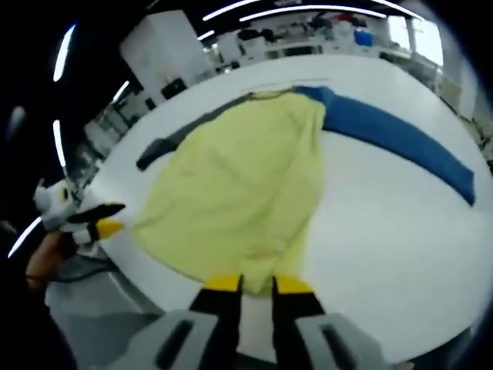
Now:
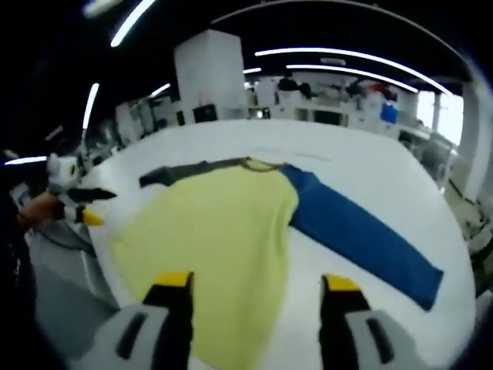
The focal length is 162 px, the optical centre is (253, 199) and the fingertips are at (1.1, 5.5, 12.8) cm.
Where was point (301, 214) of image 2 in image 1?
[332, 119]
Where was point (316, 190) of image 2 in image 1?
[337, 99]
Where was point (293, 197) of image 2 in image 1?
[319, 107]
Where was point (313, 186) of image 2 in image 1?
[332, 96]
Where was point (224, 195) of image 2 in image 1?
[244, 128]
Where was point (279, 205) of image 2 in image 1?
[306, 117]
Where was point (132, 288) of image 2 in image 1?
[176, 267]
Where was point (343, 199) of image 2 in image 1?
[364, 104]
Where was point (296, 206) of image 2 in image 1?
[325, 113]
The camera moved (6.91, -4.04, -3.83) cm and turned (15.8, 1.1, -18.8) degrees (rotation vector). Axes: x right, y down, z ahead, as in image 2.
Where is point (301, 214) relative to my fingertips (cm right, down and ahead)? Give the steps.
In image 1: (332, 119)
Lens distortion: too large to triangulate
Depth: about 26.5 cm
Right of the camera: about 8.1 cm
Down from the camera: about 2.6 cm
Offset = (right, down, depth) - fingertips = (8.1, 2.6, 26.5) - (1.1, 5.5, 12.8) = (7.0, -2.9, 13.7) cm
If I closed now, would that point be between the fingertips? no
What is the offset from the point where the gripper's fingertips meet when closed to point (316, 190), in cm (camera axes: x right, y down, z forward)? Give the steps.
In image 1: (337, 99)
Lens distortion: too large to triangulate
Depth: about 31.5 cm
Right of the camera: about 13.1 cm
Down from the camera: about -1.9 cm
Offset = (right, down, depth) - fingertips = (13.1, -1.9, 31.5) - (1.1, 5.5, 12.8) = (12.0, -7.4, 18.7) cm
If I closed now, would that point be between the fingertips? no
